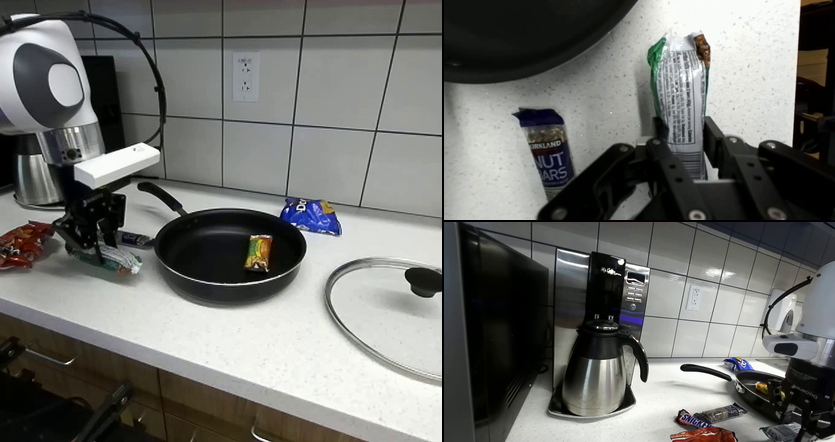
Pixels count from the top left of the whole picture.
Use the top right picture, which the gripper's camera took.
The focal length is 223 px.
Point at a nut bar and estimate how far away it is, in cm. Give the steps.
Location: (549, 149)
Edge pixels: (532, 155), (567, 141)
Span in pixels = sqrt((567 - 532)**2 + (155 - 141)**2) = 38 px
Actual span ~ 3.3 cm
Depth = focal length * actual span / span in pixels = 223 * 3.3 / 38 = 19.4 cm
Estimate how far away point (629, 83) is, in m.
0.205
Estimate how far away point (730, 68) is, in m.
0.201
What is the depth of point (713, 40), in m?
0.195
